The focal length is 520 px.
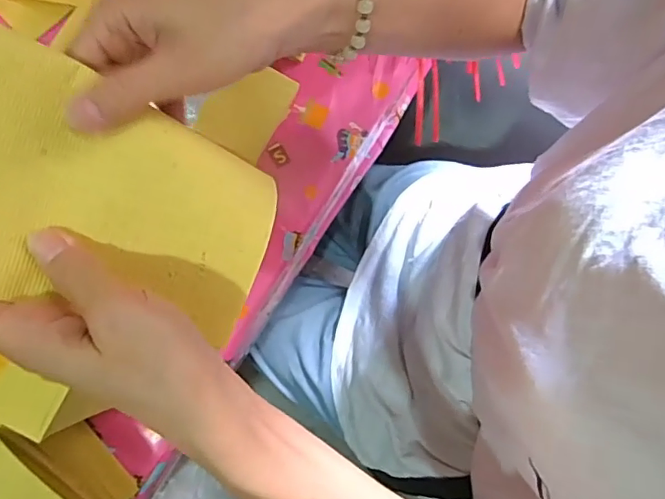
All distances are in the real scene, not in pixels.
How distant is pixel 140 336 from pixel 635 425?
0.200m

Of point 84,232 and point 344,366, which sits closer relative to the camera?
point 84,232

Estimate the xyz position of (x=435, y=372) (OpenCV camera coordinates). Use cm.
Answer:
(9.4, 11.4, 49.2)

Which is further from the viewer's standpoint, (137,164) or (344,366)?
(344,366)

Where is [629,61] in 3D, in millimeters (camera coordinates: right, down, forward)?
(170, -108, 302)

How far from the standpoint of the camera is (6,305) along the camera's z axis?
0.712 feet

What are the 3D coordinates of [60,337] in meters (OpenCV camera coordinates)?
(-0.111, 0.036, 0.207)

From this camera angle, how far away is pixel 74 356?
20.6 cm

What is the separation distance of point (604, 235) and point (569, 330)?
4.9 cm

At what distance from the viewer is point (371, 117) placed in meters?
0.506

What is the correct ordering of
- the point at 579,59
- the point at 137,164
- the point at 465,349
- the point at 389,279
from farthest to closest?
the point at 389,279, the point at 465,349, the point at 579,59, the point at 137,164

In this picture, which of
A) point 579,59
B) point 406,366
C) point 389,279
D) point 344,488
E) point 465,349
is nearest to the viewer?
point 344,488

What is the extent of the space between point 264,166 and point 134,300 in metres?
0.285

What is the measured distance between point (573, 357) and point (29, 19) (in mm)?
542

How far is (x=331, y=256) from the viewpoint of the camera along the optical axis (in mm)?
714

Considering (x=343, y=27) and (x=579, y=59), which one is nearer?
(x=343, y=27)

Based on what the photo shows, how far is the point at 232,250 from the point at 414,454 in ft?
1.143

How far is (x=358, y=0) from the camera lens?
278mm

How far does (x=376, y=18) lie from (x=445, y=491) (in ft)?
1.424

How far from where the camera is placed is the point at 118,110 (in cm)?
22.6

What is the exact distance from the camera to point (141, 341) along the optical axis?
20.5 centimetres

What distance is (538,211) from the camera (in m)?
0.309

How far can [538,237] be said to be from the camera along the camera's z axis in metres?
0.303
